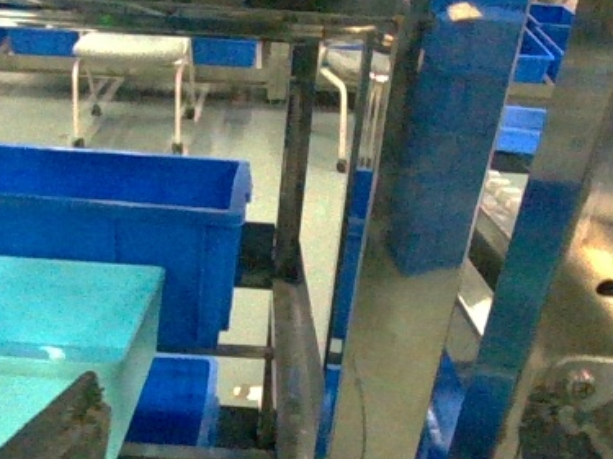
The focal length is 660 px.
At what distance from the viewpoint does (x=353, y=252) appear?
237 mm

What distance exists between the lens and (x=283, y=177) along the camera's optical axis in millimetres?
1020

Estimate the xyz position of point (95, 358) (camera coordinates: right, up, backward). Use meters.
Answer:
(-0.227, -0.139, -0.689)

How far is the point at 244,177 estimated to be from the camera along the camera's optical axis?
917 mm

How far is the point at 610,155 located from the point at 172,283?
560mm

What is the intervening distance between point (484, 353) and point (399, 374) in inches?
3.60

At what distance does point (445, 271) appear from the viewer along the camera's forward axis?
0.230 metres

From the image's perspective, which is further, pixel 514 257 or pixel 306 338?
pixel 306 338

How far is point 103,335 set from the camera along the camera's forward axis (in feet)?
2.341

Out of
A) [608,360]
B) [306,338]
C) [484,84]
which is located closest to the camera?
[484,84]

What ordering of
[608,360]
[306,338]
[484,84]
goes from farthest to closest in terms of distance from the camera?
[306,338] → [608,360] → [484,84]

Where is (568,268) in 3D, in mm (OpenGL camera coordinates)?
(103, -16, -266)

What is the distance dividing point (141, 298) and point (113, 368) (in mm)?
212

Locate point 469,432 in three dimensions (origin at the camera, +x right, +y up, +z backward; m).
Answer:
(0.083, -0.103, -0.338)

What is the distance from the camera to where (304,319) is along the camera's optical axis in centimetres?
82.4

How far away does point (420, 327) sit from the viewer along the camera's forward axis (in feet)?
0.793

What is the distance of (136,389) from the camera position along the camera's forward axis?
0.571 meters

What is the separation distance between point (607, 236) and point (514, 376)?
0.076 metres

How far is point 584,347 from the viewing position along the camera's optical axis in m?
0.285

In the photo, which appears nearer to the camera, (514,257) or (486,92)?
(486,92)

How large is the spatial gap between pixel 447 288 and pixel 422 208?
0.033 m
